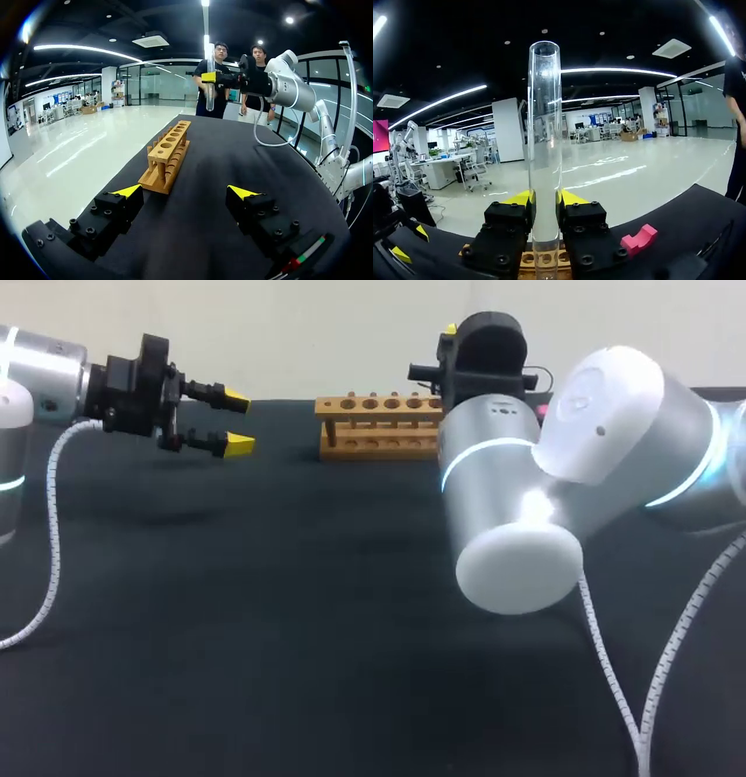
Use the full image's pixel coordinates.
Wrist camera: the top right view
With the spot at pixel x=594, y=68 set to zero depth, the spot at pixel x=628, y=97 sits at 240 centimetres.
Relative to the camera, the spot at pixel x=577, y=170 sits at a depth of 325 centimetres.
Of the spot at pixel x=500, y=91 and the small pink block @ x=639, y=239, the camera is farther from the spot at pixel x=500, y=91.
Looking through the camera, the spot at pixel x=473, y=220 is about 142 centimetres away.
